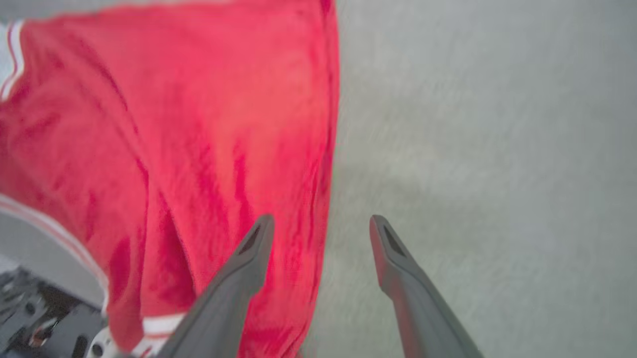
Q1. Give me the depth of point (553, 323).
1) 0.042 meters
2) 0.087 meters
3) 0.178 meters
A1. 3

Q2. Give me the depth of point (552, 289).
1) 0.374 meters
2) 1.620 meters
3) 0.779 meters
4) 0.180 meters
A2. 4

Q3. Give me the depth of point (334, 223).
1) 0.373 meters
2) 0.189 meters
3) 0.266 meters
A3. 2

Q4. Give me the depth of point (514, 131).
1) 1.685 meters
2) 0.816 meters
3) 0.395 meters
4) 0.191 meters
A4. 4

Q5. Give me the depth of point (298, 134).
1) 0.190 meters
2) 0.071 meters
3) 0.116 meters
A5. 1

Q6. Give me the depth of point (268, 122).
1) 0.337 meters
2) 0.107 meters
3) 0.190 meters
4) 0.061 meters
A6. 3

